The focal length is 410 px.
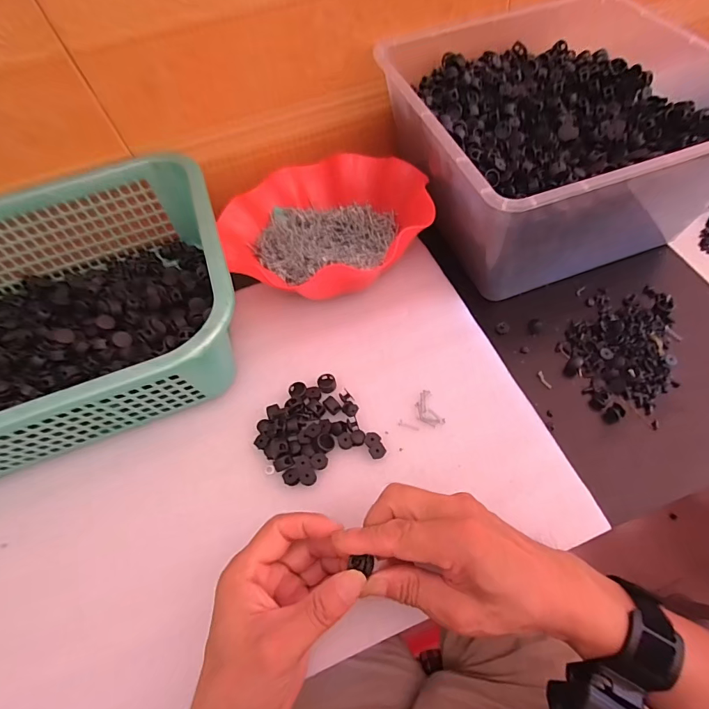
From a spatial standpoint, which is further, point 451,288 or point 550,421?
point 451,288

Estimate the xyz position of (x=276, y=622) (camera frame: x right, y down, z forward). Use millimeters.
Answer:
(-43, 154, 223)

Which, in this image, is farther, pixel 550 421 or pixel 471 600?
pixel 550 421

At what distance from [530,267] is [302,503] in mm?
310

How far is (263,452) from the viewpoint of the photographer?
0.360m

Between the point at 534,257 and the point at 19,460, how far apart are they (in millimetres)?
497

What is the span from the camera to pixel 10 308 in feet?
1.656

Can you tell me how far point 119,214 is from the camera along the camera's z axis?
1.656ft

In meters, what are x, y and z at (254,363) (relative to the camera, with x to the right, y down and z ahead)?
(-0.097, 0.012, 0.417)

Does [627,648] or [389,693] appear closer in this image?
[627,648]

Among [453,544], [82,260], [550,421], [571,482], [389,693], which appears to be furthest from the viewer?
[82,260]

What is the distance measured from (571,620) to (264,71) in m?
0.568

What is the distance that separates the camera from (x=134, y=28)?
41.4cm

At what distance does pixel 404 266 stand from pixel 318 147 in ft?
0.710

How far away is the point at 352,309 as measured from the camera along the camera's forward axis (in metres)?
0.432

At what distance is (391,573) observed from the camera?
240 millimetres

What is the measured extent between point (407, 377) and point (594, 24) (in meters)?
0.502

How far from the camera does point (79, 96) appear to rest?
1.448 ft

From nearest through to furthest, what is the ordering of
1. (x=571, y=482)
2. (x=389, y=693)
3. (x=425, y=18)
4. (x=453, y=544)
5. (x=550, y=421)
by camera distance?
(x=453, y=544)
(x=571, y=482)
(x=550, y=421)
(x=389, y=693)
(x=425, y=18)

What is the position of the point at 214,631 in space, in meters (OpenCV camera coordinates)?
(-0.082, 0.166, 0.236)

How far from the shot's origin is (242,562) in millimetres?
251

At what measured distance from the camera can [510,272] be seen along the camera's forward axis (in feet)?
1.286

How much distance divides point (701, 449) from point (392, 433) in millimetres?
264
